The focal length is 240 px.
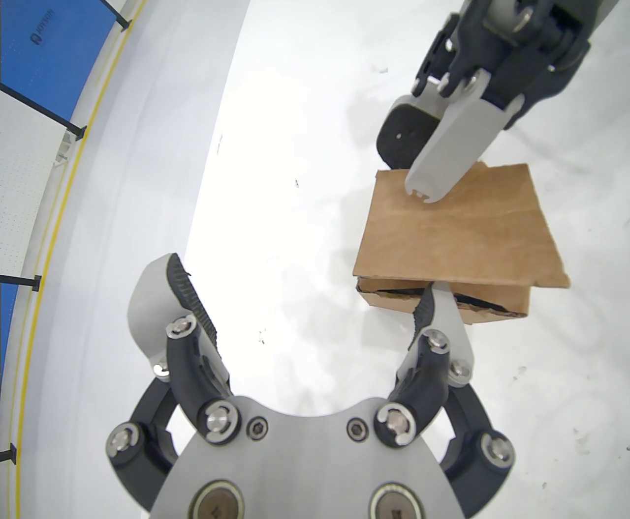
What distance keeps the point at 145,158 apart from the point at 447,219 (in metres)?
1.965

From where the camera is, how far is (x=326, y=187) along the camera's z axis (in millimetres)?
252

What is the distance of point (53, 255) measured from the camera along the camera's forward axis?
1783 millimetres

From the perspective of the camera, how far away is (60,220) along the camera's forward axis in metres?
1.837

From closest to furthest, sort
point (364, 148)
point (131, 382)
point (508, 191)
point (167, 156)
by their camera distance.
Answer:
1. point (508, 191)
2. point (364, 148)
3. point (131, 382)
4. point (167, 156)

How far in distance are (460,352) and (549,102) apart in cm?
26.6

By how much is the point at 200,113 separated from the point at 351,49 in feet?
4.986

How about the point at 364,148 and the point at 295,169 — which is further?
the point at 295,169

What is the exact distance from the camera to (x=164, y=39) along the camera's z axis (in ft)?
5.954

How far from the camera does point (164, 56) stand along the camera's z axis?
69.00 inches

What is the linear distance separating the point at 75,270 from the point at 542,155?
7.738 ft

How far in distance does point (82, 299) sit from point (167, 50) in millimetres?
2011

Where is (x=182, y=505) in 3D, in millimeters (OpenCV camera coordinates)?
(-26, 50, 45)

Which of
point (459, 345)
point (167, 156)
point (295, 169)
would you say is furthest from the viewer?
point (167, 156)

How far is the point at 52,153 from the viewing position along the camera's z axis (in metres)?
1.884

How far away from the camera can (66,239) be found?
1.741m

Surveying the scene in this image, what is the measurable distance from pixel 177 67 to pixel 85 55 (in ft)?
4.269

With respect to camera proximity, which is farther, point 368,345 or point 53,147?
point 53,147

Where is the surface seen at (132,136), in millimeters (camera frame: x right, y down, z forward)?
(-1286, -959, 1666)

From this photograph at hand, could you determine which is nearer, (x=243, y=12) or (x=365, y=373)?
(x=365, y=373)

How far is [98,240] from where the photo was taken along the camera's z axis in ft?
5.148

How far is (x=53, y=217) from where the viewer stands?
1894mm

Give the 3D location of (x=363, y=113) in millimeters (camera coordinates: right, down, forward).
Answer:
(63, -168, 254)
